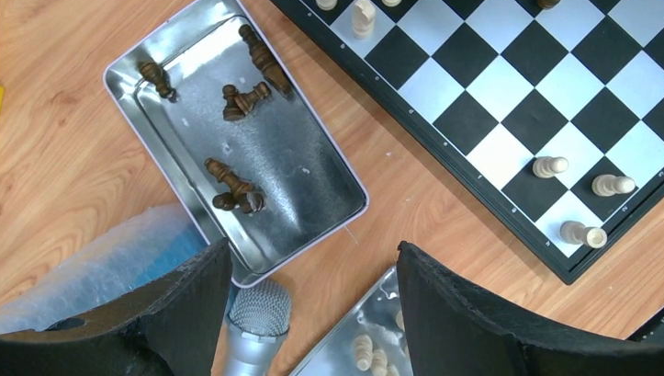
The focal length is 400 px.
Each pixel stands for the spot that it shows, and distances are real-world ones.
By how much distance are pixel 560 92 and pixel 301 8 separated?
0.662ft

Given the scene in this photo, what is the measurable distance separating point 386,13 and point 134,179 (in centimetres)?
24.4

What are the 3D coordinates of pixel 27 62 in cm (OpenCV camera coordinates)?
(-26.4, -10.9, 33.4)

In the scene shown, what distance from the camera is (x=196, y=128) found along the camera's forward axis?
0.33m

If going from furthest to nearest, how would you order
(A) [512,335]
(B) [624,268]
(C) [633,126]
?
(B) [624,268] > (C) [633,126] > (A) [512,335]

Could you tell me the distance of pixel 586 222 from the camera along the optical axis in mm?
298

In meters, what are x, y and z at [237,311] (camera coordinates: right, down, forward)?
(-0.070, 0.091, 0.286)

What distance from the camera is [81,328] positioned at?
0.07 m

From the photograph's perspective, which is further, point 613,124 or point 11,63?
point 11,63

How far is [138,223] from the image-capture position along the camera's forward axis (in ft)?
0.87

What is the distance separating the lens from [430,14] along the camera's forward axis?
0.30m

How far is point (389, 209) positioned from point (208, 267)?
225mm

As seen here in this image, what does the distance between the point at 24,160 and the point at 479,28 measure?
1.279ft

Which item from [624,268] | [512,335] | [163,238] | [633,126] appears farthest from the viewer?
[624,268]

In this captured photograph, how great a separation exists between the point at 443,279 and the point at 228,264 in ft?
0.25

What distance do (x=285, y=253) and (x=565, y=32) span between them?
0.883ft

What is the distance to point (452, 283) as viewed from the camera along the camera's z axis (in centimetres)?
10.2

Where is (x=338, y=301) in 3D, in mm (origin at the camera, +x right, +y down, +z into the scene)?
(5, 94, 324)

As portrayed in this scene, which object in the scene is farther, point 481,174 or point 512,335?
point 481,174

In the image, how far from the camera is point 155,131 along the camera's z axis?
1.061 ft

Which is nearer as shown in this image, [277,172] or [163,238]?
[163,238]

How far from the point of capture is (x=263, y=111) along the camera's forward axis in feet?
1.06

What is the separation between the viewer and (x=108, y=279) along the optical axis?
20.2 centimetres
